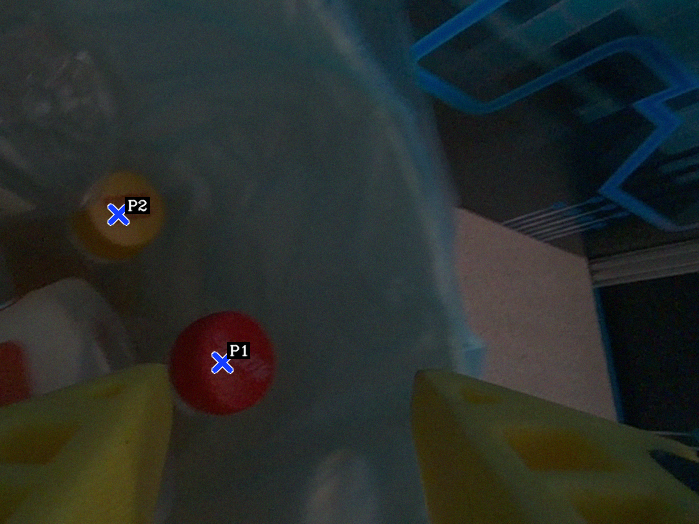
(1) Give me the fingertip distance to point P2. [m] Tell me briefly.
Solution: Looks like 0.112m.
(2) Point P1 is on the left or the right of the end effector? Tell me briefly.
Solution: Looks like left.
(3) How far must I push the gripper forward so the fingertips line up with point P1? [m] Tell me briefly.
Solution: 0.047m or so.
